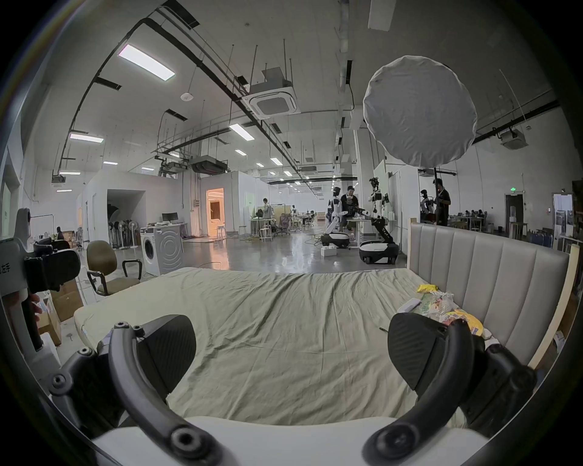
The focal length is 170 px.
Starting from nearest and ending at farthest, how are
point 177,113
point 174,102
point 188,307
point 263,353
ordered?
point 263,353 → point 188,307 → point 174,102 → point 177,113

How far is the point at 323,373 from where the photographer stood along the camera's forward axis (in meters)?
0.377

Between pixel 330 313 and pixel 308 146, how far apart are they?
346.39 inches

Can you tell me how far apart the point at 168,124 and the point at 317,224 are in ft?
26.328

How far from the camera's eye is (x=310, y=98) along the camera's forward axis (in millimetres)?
5000

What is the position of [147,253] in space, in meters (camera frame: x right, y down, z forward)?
(-2.507, 0.354, 2.303)

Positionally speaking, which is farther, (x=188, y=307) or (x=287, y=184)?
(x=287, y=184)

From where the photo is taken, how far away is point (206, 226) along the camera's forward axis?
24.413 feet

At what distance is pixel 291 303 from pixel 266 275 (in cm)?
45.4

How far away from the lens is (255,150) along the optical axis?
792.8 cm

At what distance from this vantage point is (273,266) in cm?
323.2

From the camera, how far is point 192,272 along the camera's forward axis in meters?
1.285

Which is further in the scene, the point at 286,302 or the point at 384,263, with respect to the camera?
the point at 384,263

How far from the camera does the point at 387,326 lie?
53.7cm

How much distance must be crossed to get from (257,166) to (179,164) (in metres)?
3.797

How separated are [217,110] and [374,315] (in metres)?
7.495

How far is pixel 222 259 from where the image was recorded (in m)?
3.741

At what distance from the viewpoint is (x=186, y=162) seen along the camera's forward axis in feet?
21.812

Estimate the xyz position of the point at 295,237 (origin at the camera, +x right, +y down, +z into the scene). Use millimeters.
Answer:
(130, 168, 6351)

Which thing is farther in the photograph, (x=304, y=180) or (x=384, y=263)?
(x=304, y=180)

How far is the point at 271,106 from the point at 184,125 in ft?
17.622

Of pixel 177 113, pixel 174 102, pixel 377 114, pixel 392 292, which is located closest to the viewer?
pixel 392 292

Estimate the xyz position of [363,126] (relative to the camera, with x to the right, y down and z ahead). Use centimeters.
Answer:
(272.4, -403.7, 533.8)
